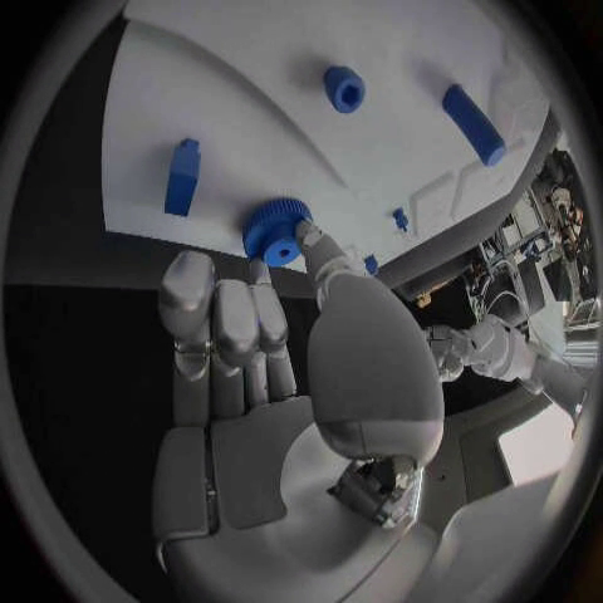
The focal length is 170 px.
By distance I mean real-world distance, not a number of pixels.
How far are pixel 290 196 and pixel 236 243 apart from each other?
0.197ft

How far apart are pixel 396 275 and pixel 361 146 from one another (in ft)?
1.540

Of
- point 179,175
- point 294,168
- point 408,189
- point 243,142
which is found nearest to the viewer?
point 179,175

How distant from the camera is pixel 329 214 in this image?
144 millimetres

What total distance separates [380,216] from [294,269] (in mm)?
126

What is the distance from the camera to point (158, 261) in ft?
0.438

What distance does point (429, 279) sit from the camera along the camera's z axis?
115.8 centimetres

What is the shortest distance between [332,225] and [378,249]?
12.1 cm

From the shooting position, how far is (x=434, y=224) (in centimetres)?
19.0

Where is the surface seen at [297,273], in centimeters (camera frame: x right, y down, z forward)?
(0.0, -3.3, 25.5)

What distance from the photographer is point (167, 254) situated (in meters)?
0.130

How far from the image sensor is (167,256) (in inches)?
5.26

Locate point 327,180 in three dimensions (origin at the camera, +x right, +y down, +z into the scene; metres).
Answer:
(0.022, -0.069, 0.109)

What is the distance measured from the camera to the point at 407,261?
1.225ft

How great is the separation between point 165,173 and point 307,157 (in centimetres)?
8.4

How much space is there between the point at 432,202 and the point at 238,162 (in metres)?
0.195

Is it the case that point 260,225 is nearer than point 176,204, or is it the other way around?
point 176,204

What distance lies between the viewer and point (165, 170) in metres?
0.065

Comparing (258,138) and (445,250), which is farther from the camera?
(445,250)

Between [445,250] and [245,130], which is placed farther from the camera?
[445,250]

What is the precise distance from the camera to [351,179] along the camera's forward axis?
0.336ft

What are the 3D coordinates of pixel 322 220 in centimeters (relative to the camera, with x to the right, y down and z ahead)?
(2.3, -6.0, 15.0)

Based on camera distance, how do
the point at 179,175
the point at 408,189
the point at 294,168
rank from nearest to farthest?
the point at 179,175 → the point at 294,168 → the point at 408,189
